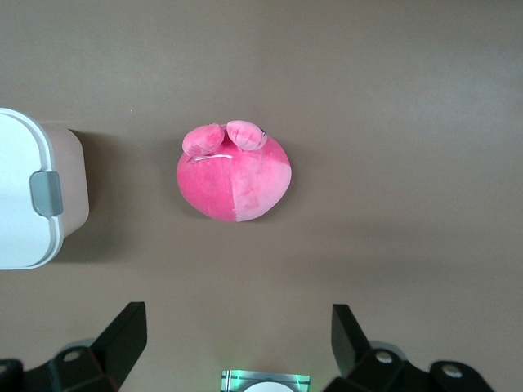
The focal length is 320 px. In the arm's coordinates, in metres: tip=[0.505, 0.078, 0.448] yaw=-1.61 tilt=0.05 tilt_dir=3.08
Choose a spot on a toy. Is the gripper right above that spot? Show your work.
Toy: pixel (235, 175)
Going straight down, the gripper lands at: (254, 199)
Error right in the image ≈ -0.027 m
Error up in the image ≈ 0.041 m
Image right, in the arm's axes = (cos(yaw), sin(yaw)) = (cos(-1.61), sin(-1.61)) = (-0.039, -0.999)
Image up, in the arm's axes = (-sin(yaw), cos(yaw)) = (0.999, -0.039)
Move = error right × image right + error up × image up = -0.027 × (-0.039, -0.999) + 0.041 × (0.999, -0.039) = (0.042, 0.025) m
Target = tip + move = (0.505, 0.078) + (0.042, 0.025) = (0.547, 0.103) m
Length of the move = √(0.042² + 0.025²) = 0.049 m
Lined up (within 0.02 m)? 0.049 ≥ 0.02, so no
